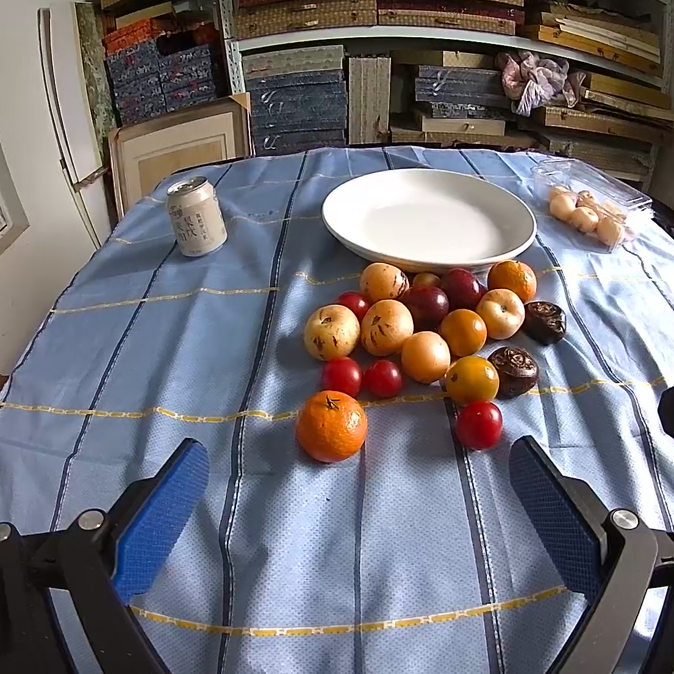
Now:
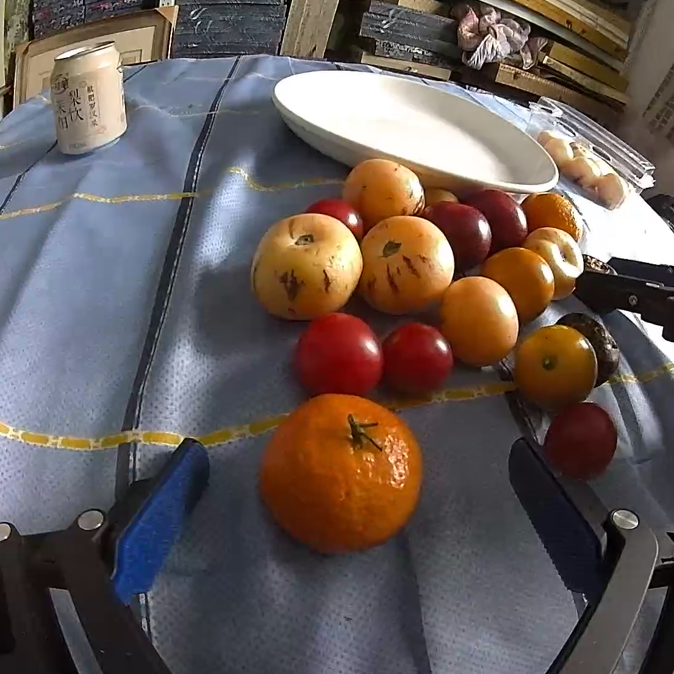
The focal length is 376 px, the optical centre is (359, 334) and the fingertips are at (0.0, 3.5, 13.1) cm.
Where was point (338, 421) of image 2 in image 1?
[325, 399]
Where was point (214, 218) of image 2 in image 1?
[287, 307]
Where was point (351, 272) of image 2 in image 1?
[349, 335]
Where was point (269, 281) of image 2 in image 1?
[309, 342]
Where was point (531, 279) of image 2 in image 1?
[463, 329]
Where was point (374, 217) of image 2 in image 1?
[373, 300]
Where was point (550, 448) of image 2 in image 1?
[458, 427]
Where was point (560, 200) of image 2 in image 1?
[514, 266]
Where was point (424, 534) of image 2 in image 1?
[375, 464]
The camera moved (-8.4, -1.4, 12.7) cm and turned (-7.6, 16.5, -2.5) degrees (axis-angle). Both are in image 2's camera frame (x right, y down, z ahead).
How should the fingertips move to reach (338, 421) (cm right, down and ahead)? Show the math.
In image 1: (325, 399)
Lens distortion: small
Without the rotation = (325, 399) rotated by (7.6, -16.5, 2.5) degrees = (209, 347)
Disparity in x = 209 - 338 = -129 px
Pixels from centre = 209 - 359 = -150 px
Depth = (focal length * move right - pixels from centre * move ahead) / disparity = (376 * (-8.4) - (-150) * 12.7) / (-129) = (-3158.4 - (-1905)) / (-129) = -1253.4 / (-129) = 9.7 cm
Right of the camera = (x - centre x) * depth / focal length = (338 - 359) * 9.7 / 376 = -0.5 cm
Down from the camera = (y - centre y) * depth / focal length = (421 - 334) * 9.7 / 376 = 2.2 cm
Offset = (right, down, depth) - fingertips = (-0.5, 2.2, 9.7) - (0.0, 3.5, 13.1) = (-0.5, -1.3, -3.4) cm
Is that point where the fingertips would close? no
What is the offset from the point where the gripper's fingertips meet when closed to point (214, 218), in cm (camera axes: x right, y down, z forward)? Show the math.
In image 1: (287, 307)
Lens distortion: too large to triangulate
Estimated depth ~ 17.9 cm
Right of the camera ~ -7.6 cm
Down from the camera ~ -6.1 cm
Offset = (right, down, depth) - fingertips = (-7.6, -6.1, 17.9) - (0.0, 3.5, 13.1) = (-7.6, -9.6, 4.8) cm
Is that point where the fingertips would close? no
